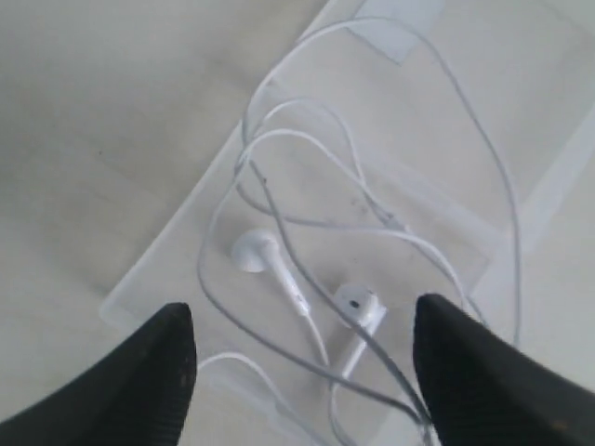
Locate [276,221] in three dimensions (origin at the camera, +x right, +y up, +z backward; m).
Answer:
(-0.007, -0.006, -0.170)

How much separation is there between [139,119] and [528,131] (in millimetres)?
148

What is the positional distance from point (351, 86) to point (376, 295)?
0.259 ft

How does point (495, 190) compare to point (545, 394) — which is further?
point (495, 190)

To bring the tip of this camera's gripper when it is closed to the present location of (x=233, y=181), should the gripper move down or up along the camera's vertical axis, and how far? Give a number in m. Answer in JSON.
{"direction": "up", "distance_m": 0.042}

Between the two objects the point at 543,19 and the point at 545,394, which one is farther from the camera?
the point at 543,19

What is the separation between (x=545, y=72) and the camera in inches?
7.12

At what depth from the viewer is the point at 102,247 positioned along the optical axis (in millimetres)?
166

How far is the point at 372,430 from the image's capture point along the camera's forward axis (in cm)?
16.8

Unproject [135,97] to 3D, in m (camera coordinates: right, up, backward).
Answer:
(-0.059, 0.040, -0.170)

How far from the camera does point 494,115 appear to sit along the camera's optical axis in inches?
7.04

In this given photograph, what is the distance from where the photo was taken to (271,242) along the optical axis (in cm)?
16.9

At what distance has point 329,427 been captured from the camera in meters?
0.167

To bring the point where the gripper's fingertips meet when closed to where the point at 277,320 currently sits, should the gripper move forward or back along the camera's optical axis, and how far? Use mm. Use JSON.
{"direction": "forward", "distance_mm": 48}

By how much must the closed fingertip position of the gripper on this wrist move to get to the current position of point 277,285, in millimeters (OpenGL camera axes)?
(-8, 4, -49)

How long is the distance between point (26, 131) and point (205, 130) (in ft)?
0.209

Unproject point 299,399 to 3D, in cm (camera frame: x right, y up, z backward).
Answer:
(0.1, -7.0, -16.7)

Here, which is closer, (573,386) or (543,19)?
(573,386)

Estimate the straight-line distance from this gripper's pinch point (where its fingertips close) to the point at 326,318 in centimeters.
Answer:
5.0

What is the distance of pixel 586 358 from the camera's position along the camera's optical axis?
0.178 m

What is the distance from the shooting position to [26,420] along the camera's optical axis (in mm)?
69

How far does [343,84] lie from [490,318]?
0.105 meters

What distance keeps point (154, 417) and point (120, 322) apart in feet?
0.268

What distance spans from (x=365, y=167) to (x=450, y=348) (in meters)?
0.090

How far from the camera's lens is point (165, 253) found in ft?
0.547
